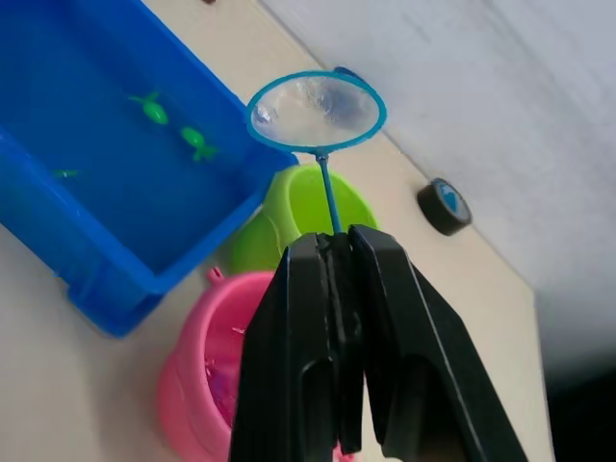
Operator: Distance of point 387,39 from the lens? Tell me briefly.
Robot: Point 387,39 lies at roughly 63.5 cm from the camera.
Operator: From point 387,39, how far is point 335,239? Tell me briefly.
Robot: The distance separating point 387,39 and point 335,239 is roughly 64.8 cm.
Operator: What's the distance to point 335,239 from the camera position? Tell me briefly.
Robot: Judging by eye, point 335,239 is 8.8 cm from the camera.
Operator: Which one is closer to the lens, point 343,279 or point 484,143, in this image? Answer in a sentence.
Robot: Between point 343,279 and point 484,143, the lens is nearest to point 343,279.
Operator: Is point 449,218 less than 90 cm out from the lens? Yes or no?
Robot: Yes
Operator: Depth reading at point 415,306? Tell me briefly.
Robot: The distance from the camera to point 415,306 is 6.3 cm.
Operator: Where along the depth axis is point 64,320, counting from the camera? Tell me briefly.
Robot: The camera is separated from point 64,320 by 23.1 cm.
Operator: how far away is point 415,306 from point 343,279
Tell me briefly.
Robot: From point 343,279 to point 415,306 it is 1.6 cm.
